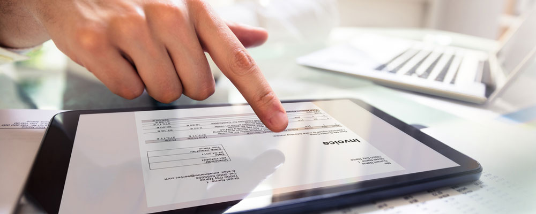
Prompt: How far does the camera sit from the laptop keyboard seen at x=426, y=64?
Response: 61.2 cm

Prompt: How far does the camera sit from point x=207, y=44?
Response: 36.7 cm

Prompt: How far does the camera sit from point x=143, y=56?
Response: 34.0 cm

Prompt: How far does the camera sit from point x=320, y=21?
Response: 80.6 cm

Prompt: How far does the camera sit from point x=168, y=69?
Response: 35.1 cm

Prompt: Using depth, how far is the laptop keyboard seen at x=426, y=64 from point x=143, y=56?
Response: 41.8 cm

